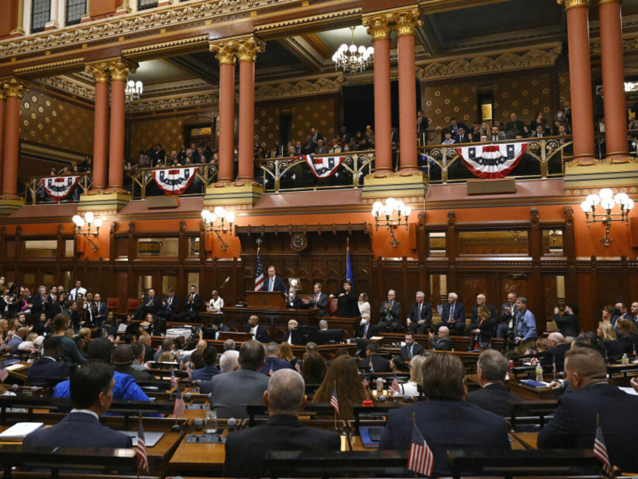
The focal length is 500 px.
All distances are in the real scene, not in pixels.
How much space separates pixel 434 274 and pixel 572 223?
11.3 feet

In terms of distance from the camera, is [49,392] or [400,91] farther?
[400,91]

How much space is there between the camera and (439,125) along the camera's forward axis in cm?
1842

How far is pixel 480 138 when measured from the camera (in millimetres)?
14267

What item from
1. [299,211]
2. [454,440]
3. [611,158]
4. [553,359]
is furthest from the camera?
[299,211]

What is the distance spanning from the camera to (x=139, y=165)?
1908 centimetres

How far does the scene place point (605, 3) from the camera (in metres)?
12.3

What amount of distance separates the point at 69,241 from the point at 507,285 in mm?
15566

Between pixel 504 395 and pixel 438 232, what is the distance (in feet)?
31.1

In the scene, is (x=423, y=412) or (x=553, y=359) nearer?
(x=423, y=412)

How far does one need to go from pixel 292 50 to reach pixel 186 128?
7.09 meters

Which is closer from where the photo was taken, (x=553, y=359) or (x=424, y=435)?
(x=424, y=435)

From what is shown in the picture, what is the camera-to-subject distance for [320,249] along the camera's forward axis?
13.7 m

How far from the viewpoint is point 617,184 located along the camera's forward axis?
11.6 meters

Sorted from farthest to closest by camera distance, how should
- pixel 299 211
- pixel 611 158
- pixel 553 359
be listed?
pixel 299 211, pixel 611 158, pixel 553 359

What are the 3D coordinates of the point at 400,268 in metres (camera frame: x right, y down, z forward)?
(2.12, 0.76, 12.95)

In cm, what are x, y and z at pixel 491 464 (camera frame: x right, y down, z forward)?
(80, 105, 233)

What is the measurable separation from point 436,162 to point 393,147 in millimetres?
1580

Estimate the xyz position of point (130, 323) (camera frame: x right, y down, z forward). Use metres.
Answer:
(-4.70, 2.09, 12.32)

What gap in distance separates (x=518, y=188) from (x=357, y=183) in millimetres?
4282

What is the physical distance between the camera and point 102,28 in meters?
17.2

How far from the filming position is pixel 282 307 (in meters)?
12.1

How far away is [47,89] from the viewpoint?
20581 mm
